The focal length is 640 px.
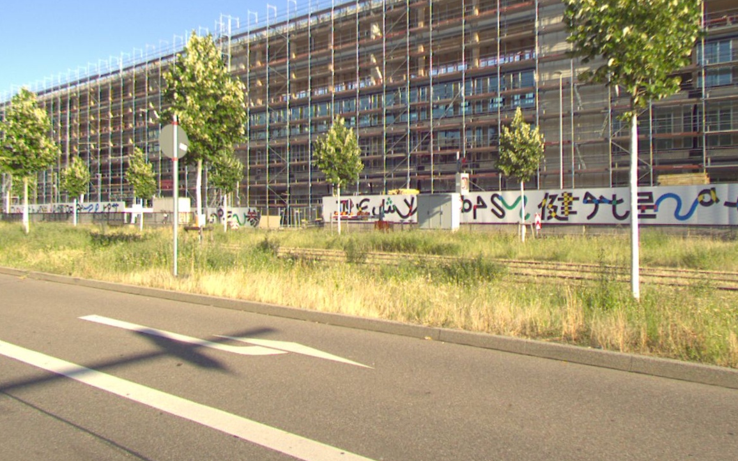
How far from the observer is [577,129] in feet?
149

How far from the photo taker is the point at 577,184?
45.4m

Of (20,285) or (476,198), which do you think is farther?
(476,198)

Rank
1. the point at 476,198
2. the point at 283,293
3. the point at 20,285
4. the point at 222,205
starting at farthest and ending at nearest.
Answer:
1. the point at 222,205
2. the point at 476,198
3. the point at 20,285
4. the point at 283,293

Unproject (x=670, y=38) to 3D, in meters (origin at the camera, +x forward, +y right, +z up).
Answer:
(8.01, 3.84, 2.37)

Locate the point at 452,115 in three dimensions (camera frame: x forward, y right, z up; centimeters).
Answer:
(5179, 683, 916)

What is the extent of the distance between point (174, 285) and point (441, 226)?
21531 mm

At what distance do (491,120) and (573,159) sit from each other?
7.41 metres

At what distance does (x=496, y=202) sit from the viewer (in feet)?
137

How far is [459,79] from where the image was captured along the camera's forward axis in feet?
169

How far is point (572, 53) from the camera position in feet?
29.5

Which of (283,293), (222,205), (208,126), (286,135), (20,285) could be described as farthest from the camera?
(222,205)

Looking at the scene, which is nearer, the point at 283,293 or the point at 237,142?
the point at 283,293

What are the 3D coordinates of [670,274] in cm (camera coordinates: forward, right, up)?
(1506, 707, -99)

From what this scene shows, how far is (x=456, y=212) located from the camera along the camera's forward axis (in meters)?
30.9

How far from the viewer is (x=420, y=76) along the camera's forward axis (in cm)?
5415

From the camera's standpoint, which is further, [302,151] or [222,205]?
[222,205]

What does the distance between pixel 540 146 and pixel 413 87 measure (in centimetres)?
3082

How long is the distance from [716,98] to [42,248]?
1526 inches

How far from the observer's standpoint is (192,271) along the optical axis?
12633 millimetres

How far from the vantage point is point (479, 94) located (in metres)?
50.8

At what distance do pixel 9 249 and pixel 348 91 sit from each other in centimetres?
4409

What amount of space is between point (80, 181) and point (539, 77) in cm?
3731
